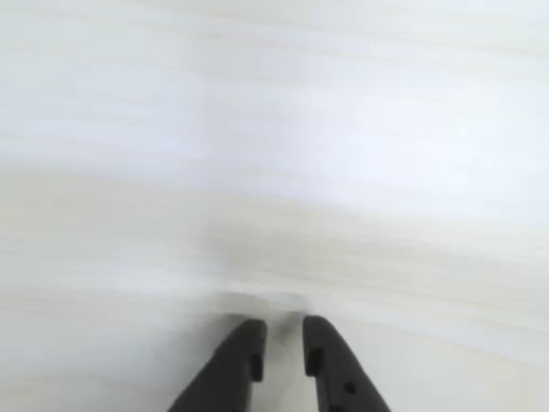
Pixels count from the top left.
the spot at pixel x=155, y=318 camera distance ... 12 cm
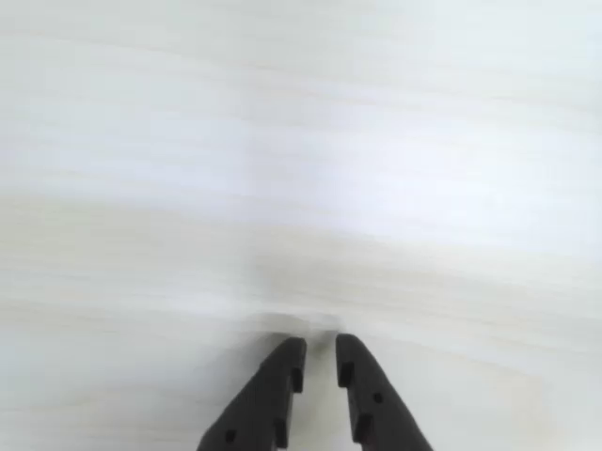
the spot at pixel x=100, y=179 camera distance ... 12 cm
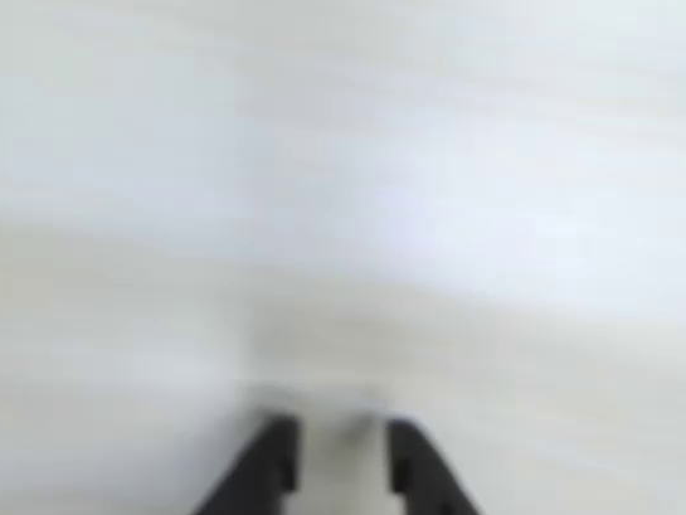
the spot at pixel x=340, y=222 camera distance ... 12 cm
